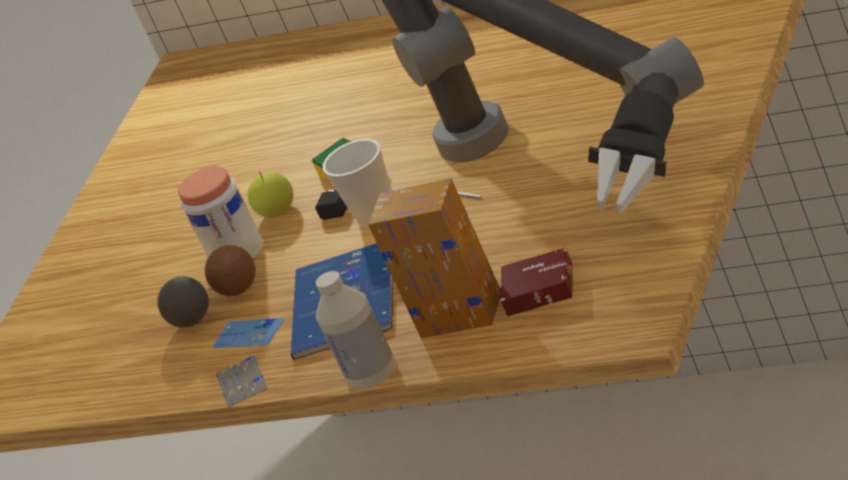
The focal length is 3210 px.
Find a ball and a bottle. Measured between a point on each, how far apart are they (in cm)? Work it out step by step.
Ball: pixel (183, 301), depth ~ 411.6 cm
Bottle: pixel (353, 333), depth ~ 384.5 cm
Gap in the image plane ~ 22.6 cm
Depth gap = 411.6 - 384.5 = 27.1 cm
Total distance = sqrt(gap in the image plane**2 + depth gap**2) = sqrt(22.6**2 + 27.1**2) = 35.3 cm
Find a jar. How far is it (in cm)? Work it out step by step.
Location: (218, 211)
Edges: (194, 230), (245, 205)
Apparent span = sqrt((245 - 194)**2 + (230 - 205)**2) = 57 px
True span ~ 7.5 cm
Depth = focal length * true span / apparent span = 3210 * 7.5 / 57 = 422.4 cm
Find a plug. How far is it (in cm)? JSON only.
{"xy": [330, 205], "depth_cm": 423.4}
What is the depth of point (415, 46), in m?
4.157
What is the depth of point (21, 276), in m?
5.973
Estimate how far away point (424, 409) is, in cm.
512.6
